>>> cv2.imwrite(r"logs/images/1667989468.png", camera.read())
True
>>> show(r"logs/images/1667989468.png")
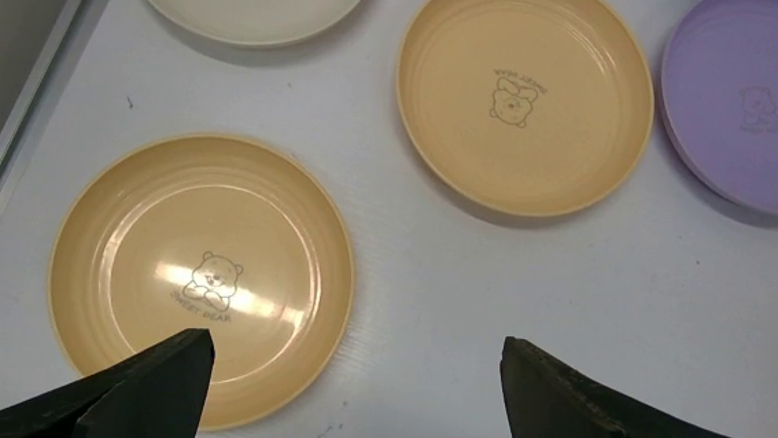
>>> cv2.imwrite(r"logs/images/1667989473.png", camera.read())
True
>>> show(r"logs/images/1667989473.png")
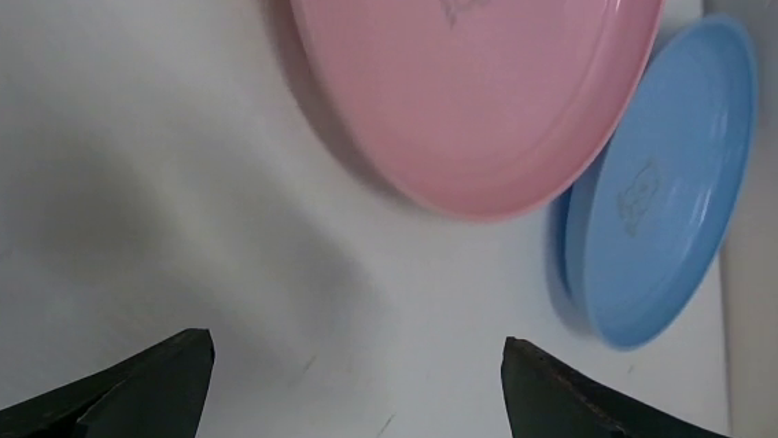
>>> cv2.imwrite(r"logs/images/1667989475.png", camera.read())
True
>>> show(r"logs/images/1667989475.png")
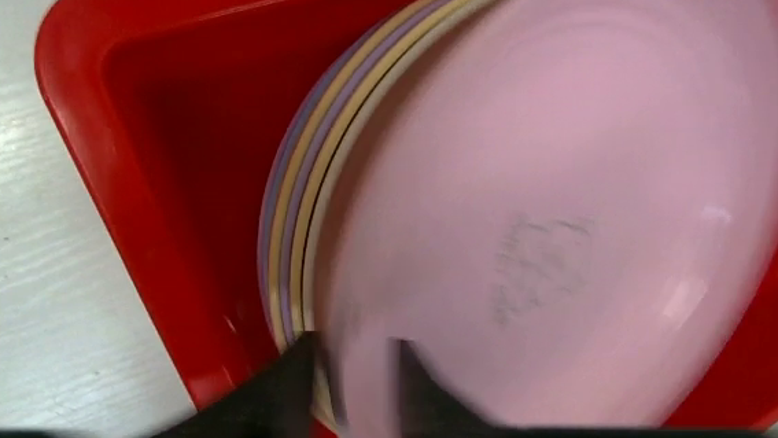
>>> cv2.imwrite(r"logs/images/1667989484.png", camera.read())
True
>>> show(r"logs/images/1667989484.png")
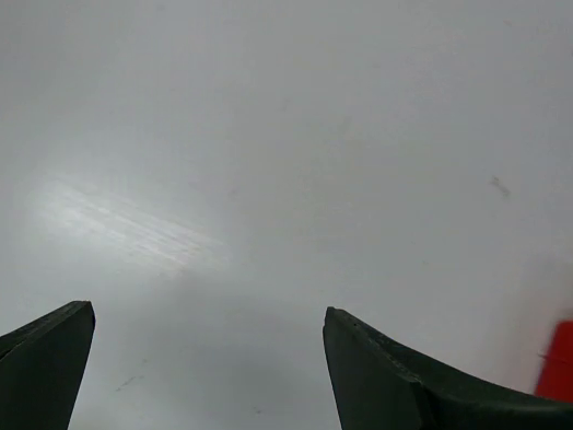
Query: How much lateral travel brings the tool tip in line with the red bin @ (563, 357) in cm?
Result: 34.1 centimetres right.
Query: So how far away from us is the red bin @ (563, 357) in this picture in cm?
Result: Approx. 41.9 centimetres.
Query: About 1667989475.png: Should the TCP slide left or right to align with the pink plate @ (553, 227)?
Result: Right.
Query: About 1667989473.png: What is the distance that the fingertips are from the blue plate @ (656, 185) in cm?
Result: Approx. 29.8 centimetres.
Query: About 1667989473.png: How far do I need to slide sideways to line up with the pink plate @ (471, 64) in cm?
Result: 4.5 centimetres right.
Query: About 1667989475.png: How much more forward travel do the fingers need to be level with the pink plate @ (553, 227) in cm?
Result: Approx. 6.1 centimetres.
